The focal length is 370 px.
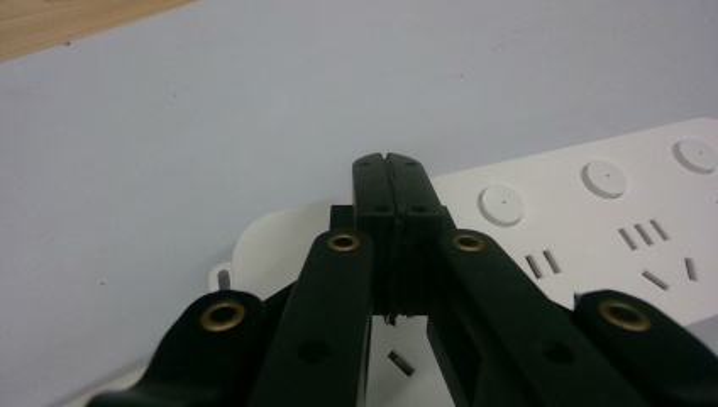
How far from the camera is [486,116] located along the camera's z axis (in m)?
0.190

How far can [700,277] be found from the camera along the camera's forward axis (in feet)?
0.381

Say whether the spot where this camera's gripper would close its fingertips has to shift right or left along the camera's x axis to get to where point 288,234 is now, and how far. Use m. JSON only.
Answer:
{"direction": "left", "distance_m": 0.027}

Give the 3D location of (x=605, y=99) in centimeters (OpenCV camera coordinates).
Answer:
(13.6, -5.8, 20.1)

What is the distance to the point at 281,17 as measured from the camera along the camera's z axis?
0.736ft

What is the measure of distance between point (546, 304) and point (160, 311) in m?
0.126

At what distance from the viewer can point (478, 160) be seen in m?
0.174

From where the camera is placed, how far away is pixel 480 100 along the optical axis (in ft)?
0.639

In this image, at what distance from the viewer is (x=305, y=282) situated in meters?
0.066

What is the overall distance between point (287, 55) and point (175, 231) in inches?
4.59

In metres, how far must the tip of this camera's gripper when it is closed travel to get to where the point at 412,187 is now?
0.018

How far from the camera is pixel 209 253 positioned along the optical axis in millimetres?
143

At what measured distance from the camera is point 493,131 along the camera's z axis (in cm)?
18.4

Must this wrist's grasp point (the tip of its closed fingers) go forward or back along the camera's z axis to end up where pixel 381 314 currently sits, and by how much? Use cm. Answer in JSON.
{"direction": "back", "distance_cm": 1.9}

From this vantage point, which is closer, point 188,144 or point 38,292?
point 38,292

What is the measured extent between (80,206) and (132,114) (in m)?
0.053

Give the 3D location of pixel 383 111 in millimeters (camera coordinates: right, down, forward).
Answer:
(12, -47, 187)

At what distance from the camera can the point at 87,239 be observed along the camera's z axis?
143mm

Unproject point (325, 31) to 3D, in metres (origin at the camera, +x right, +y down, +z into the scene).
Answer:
(-0.020, -0.103, 0.219)

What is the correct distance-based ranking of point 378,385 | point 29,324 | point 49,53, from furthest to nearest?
point 49,53
point 29,324
point 378,385

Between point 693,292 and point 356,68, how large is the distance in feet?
0.563

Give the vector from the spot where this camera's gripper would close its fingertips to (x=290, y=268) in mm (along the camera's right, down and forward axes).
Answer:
(-25, 24, 1)

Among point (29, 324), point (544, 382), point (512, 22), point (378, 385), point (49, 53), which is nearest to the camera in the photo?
point (544, 382)

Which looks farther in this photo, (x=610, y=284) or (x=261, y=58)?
(x=261, y=58)

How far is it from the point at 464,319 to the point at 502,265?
0.045 feet

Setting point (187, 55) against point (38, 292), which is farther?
point (187, 55)

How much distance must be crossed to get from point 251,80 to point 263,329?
16.2cm
